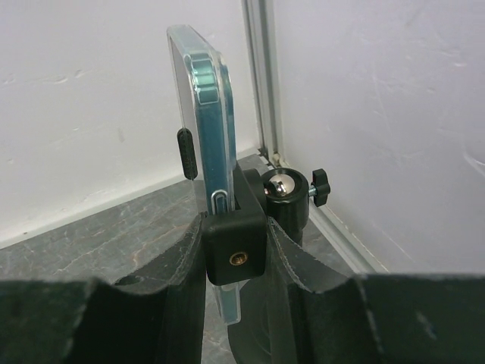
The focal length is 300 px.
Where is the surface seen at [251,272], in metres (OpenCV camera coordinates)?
(0.004, 0.038, 0.126)

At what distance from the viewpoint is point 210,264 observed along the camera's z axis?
4.64 inches

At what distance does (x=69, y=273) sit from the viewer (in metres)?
0.349

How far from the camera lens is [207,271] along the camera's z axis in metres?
0.118

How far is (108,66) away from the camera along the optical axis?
1.175ft

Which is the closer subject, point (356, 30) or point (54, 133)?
point (356, 30)

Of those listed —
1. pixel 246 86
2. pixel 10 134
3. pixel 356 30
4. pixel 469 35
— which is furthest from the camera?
pixel 246 86

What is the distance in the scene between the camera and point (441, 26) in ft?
0.597

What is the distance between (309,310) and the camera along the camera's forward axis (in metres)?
0.048

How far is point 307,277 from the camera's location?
0.251ft

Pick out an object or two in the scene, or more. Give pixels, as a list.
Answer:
- clear case (208, 113)

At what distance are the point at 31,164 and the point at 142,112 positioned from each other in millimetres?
159

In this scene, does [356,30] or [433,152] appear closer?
[433,152]

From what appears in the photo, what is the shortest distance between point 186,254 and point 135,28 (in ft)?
1.120

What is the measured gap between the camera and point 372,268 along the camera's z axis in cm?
34.6

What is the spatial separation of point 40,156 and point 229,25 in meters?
0.300

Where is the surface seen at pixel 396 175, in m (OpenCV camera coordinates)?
(0.142, -0.007, 0.269)

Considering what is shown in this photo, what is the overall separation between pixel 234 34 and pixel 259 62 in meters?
0.048
